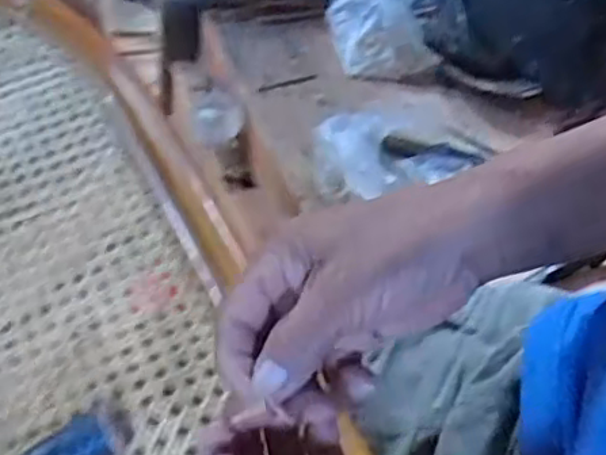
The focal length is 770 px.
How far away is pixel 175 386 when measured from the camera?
0.440 meters

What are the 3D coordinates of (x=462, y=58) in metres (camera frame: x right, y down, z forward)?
(0.169, -0.179, 0.833)

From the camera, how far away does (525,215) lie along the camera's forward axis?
0.330 meters

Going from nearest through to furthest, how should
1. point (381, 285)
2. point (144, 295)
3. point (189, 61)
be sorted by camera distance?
point (381, 285) < point (144, 295) < point (189, 61)

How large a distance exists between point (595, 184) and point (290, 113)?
0.441m

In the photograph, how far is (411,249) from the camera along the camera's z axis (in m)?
0.311

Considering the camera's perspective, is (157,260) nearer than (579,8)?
Yes

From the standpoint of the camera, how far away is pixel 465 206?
0.317 metres

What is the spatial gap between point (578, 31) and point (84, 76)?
521mm

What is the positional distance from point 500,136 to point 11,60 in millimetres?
479

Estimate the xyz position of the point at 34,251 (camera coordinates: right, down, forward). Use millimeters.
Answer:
(-179, 16, 506)

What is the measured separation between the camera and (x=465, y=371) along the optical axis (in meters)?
0.431

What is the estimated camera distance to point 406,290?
0.313 m

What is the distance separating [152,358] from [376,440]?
138mm

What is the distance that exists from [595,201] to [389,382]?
0.163m

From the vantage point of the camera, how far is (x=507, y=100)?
0.818m

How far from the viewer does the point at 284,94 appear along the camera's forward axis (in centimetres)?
77.3

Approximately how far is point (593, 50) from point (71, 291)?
0.608m

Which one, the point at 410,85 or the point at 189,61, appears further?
the point at 189,61

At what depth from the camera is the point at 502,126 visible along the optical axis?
80.7 cm

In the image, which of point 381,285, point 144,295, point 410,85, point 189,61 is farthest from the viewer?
point 189,61

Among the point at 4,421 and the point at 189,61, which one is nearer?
the point at 4,421

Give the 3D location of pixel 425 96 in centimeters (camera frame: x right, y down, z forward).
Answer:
(12.6, -13.6, 81.3)
